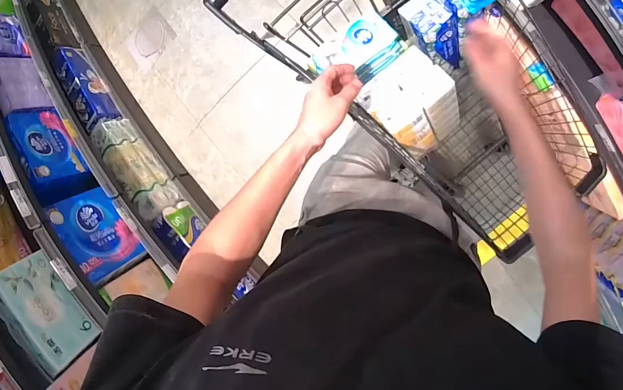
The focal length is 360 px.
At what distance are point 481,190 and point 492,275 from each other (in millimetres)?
673

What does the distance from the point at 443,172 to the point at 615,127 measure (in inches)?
23.62

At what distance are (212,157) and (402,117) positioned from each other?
1.095 meters

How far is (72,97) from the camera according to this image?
1.261 metres

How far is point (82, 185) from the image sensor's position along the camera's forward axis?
1032mm

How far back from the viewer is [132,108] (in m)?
1.527

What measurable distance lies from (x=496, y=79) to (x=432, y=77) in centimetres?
20.5

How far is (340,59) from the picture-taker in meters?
0.608

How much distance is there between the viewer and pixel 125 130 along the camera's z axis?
4.500 ft

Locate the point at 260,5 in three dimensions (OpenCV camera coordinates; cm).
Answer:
(-23.5, -78.7, 133.2)

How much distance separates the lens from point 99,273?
0.857m

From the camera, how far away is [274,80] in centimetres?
139.2

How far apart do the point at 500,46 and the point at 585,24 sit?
0.527m

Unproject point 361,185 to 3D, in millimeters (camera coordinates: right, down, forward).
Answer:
(91, -18, 639)

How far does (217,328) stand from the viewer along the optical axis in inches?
9.83

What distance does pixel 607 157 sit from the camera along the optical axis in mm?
739

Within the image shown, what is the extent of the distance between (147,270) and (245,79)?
857mm

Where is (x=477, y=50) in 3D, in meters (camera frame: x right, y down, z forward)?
(0.221, -0.199, 0.418)
